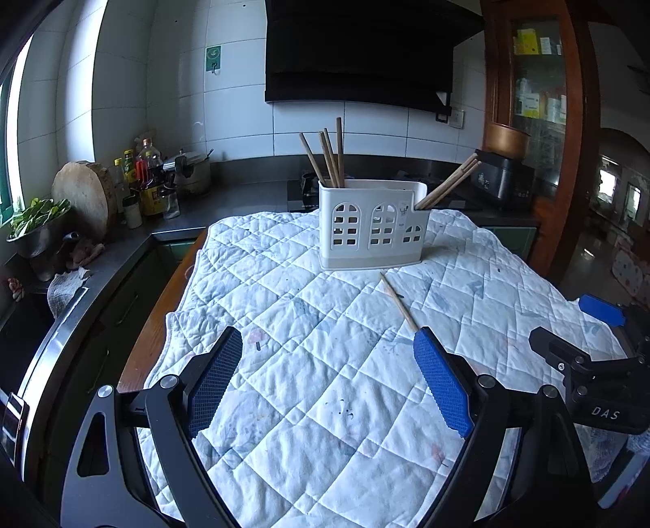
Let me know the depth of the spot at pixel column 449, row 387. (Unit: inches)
2.9 inches
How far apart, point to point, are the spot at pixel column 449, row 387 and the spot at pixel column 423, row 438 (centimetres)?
17.0 centimetres
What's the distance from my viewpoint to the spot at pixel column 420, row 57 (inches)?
32.0 inches
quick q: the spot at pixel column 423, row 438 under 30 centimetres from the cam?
yes
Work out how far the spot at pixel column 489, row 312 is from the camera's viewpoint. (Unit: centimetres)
32.9 centimetres
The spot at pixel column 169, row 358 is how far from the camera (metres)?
0.254 metres
